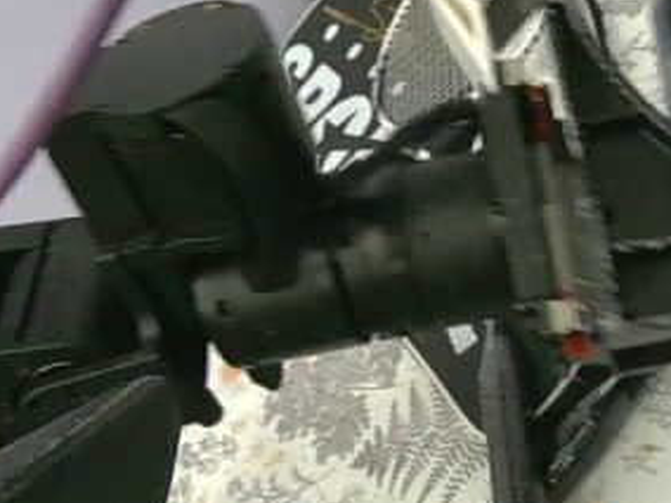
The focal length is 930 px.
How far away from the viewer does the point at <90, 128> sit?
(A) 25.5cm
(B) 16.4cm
A
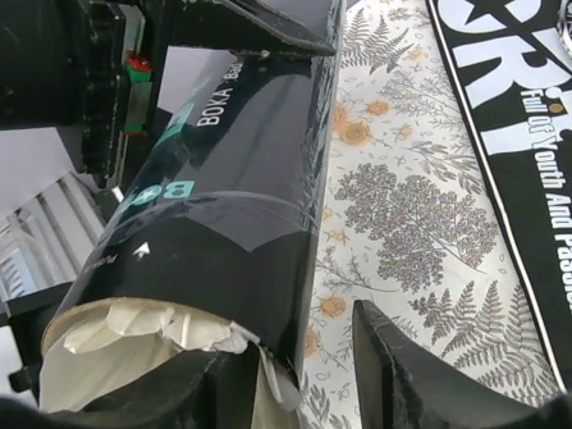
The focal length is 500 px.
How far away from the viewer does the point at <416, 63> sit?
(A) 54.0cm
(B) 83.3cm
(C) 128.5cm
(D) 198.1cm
A
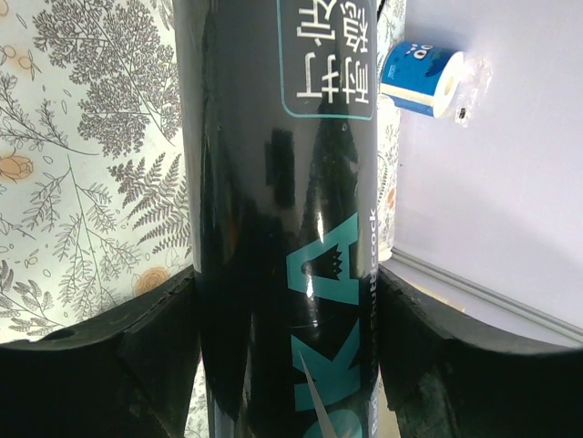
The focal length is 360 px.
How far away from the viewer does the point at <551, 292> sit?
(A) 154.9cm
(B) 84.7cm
B
